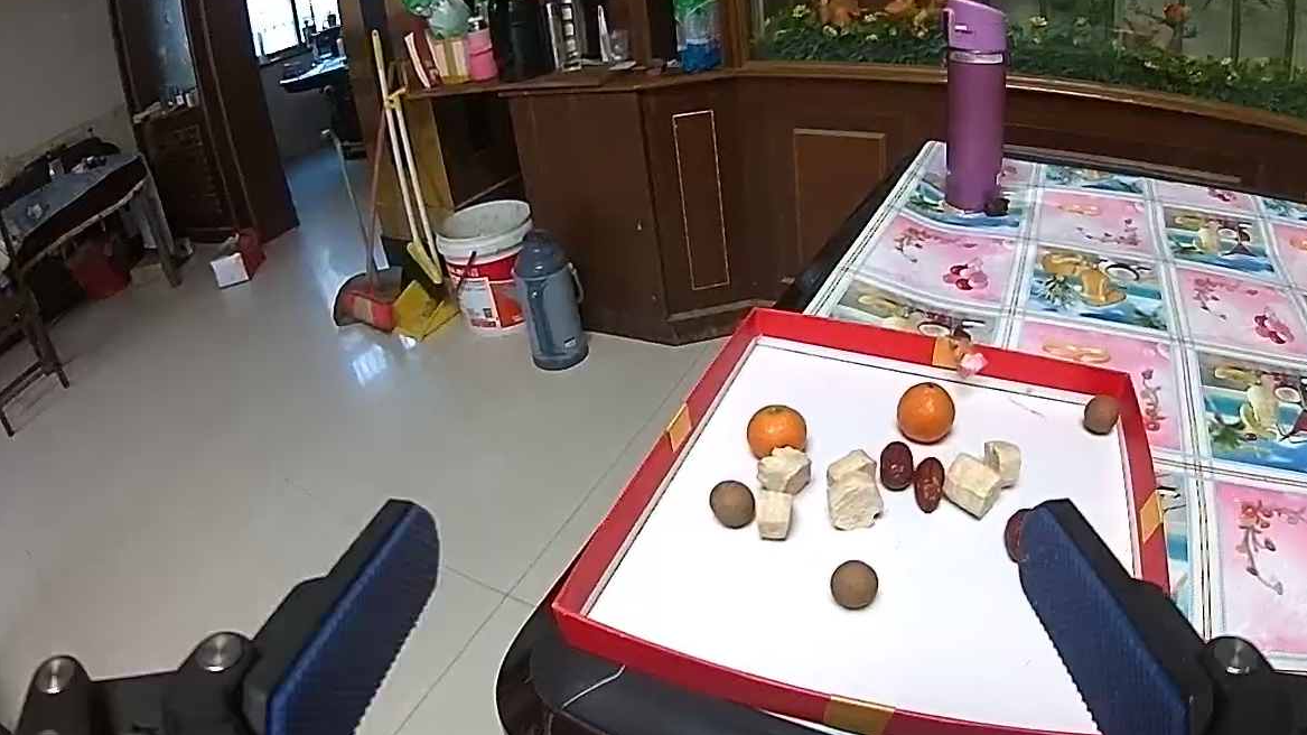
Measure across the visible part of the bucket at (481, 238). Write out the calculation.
Real span ≈ 37.8 cm
Opposite edges: (474, 327), (484, 203)
Span in pixels = √((484 − 474)² + (327 − 203)²) = 124 px
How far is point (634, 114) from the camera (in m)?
1.57
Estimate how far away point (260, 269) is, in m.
2.71
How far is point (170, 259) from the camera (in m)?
2.67
